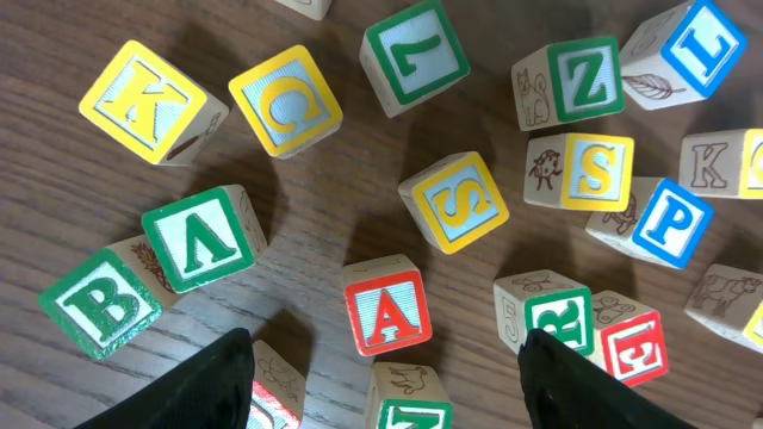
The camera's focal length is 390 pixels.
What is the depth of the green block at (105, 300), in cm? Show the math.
Actual span: about 3.0 cm
Edges: (67, 333), (136, 276)
Span in the image = sqrt((136 - 67)^2 + (333 - 276)^2) = 89 px
Distance from the camera = focal length * actual span / span in the image = 390 * 3.0 / 89 = 13.1 cm
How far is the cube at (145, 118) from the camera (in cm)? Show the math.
Actual span: about 3.0 cm
Edges: (126, 145), (180, 72)
Span in the image = sqrt((180 - 126)^2 + (145 - 72)^2) = 91 px
Distance from the camera = focal length * actual span / span in the image = 390 * 3.0 / 91 = 12.9 cm
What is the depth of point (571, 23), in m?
0.175
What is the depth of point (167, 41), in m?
0.153
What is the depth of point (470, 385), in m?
0.187
